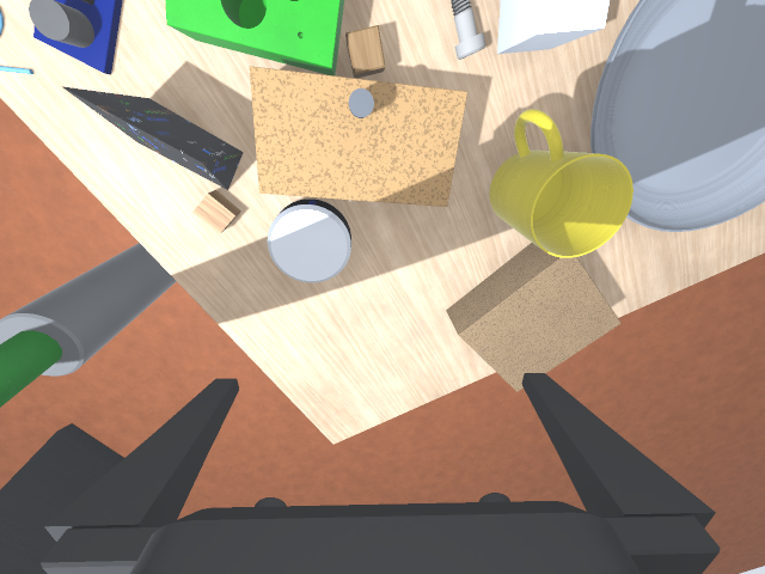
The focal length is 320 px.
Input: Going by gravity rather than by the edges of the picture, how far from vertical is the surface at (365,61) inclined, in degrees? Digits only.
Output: 90
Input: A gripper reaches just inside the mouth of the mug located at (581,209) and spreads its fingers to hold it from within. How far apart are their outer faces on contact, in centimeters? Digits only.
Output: 8.2
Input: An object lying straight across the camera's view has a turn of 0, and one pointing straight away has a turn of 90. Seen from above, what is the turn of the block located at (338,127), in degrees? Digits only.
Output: 5
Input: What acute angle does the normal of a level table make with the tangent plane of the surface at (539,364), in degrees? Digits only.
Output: 90
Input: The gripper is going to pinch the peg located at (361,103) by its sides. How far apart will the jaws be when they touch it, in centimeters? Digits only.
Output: 1.8
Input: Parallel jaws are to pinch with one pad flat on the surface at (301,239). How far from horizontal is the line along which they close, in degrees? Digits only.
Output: 90
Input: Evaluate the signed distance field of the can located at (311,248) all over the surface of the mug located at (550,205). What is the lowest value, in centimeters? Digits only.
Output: 15.7
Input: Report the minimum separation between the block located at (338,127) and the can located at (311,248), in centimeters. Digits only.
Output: 1.3
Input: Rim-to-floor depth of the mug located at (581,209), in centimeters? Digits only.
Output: 9.1
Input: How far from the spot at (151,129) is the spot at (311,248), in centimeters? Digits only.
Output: 15.4
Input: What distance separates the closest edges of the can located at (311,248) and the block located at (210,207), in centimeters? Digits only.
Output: 3.6
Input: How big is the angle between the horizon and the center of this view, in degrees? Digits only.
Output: 63
